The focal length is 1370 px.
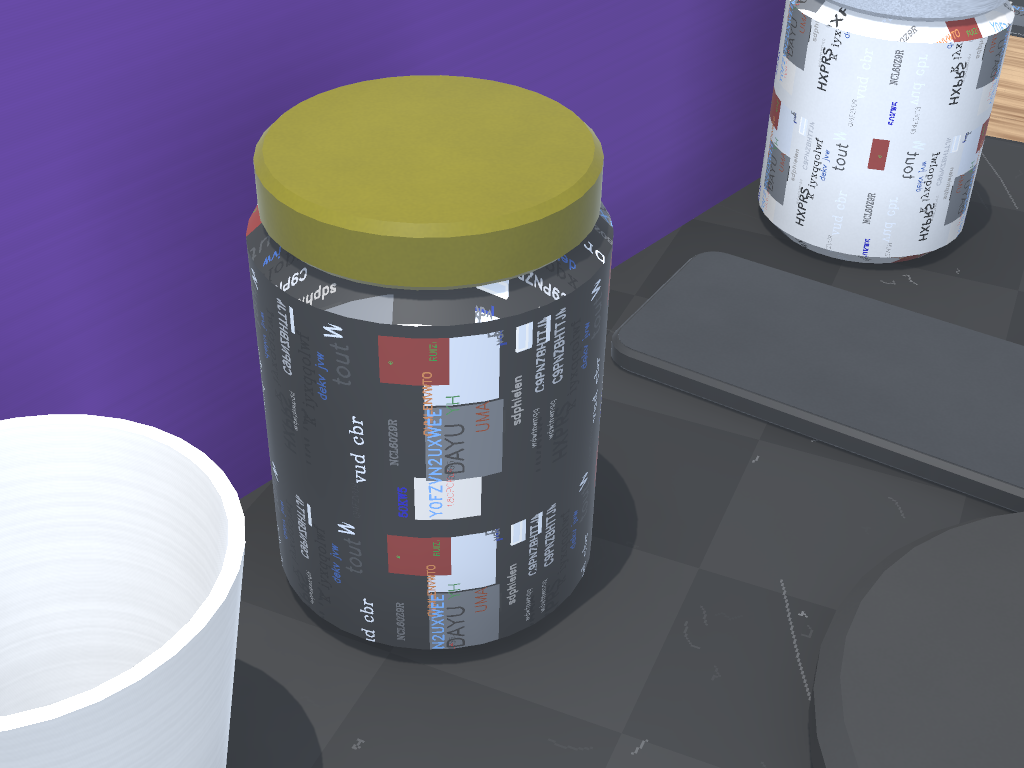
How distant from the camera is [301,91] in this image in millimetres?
329

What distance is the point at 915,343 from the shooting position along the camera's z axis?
0.42 m

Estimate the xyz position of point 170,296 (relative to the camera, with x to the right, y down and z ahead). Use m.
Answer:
(-0.081, -0.021, 0.323)

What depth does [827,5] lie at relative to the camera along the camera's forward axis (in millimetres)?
440

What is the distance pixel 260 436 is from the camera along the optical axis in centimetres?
36.8

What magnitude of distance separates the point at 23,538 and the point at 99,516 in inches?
0.64

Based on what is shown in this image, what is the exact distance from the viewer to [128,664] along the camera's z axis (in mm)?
298

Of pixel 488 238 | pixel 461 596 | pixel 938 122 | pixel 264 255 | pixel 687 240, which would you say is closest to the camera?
pixel 488 238

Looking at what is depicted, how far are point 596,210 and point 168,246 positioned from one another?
10.2cm

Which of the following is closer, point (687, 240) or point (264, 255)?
point (264, 255)

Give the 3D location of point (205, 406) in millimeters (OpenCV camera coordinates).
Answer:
(-78, 6, 347)

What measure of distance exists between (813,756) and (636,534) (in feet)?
0.28

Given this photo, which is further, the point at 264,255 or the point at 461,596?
the point at 461,596

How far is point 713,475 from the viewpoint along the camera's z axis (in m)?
0.38

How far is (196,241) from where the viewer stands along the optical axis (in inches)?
12.69

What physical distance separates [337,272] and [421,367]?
0.03 m

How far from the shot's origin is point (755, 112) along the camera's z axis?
50.7cm

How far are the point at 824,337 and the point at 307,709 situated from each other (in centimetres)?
20.4

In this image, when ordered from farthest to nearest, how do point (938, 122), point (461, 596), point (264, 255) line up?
1. point (938, 122)
2. point (461, 596)
3. point (264, 255)

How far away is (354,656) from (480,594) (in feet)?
0.12

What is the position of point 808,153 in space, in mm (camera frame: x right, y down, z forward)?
(100, -78, 463)

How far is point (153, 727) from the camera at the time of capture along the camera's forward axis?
23.0cm

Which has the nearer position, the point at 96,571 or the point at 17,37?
the point at 17,37
